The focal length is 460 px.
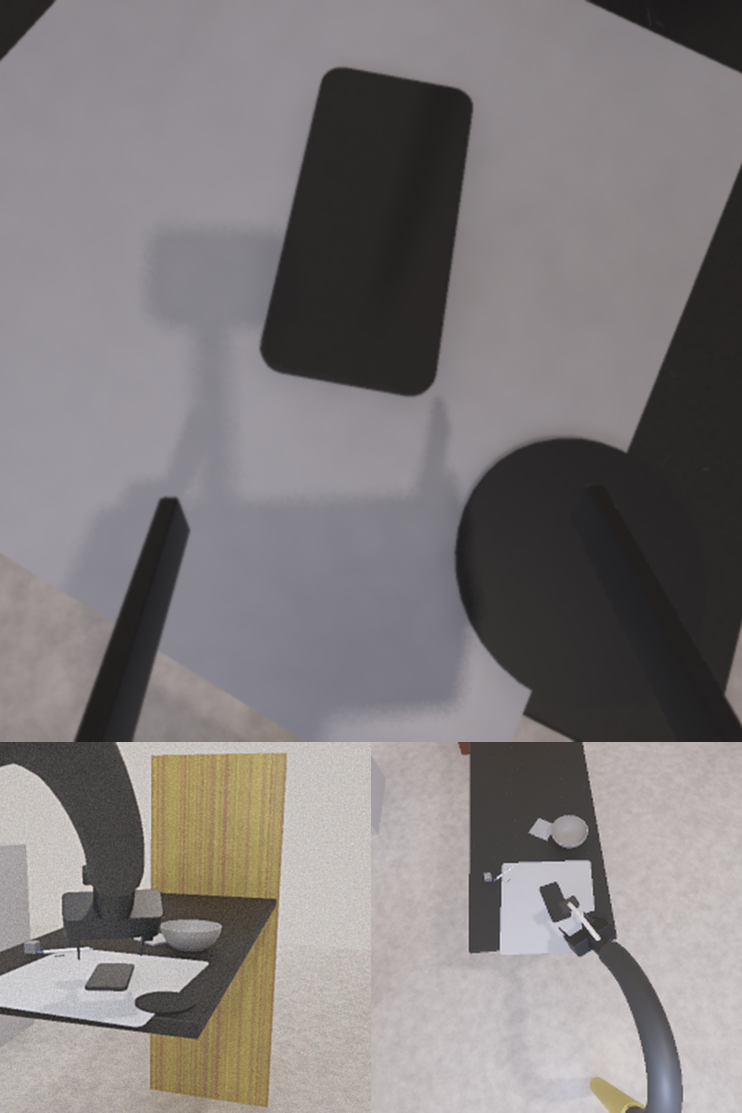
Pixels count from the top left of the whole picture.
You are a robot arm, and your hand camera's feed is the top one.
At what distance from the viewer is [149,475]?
0.605ft

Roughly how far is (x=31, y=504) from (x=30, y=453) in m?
0.020

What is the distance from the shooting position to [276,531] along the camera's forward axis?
0.184 metres

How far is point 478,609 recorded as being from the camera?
0.181m

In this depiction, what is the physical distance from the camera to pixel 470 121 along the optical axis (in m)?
0.228

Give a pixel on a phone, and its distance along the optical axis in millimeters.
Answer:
(372,236), 208 millimeters

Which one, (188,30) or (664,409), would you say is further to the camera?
(188,30)

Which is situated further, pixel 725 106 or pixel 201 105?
pixel 725 106

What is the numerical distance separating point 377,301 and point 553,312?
0.271 ft

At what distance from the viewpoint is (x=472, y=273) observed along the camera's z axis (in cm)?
21.7

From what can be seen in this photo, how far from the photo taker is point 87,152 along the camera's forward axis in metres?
0.214

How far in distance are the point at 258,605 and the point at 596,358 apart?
17.8 cm

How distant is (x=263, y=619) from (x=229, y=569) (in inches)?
0.90

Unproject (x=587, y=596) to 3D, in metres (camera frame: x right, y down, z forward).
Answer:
(0.085, 0.089, 0.186)

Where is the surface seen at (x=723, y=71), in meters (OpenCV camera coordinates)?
(0.189, -0.161, 0.257)

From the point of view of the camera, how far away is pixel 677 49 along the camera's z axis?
258 mm

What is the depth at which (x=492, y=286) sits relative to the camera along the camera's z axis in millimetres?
217
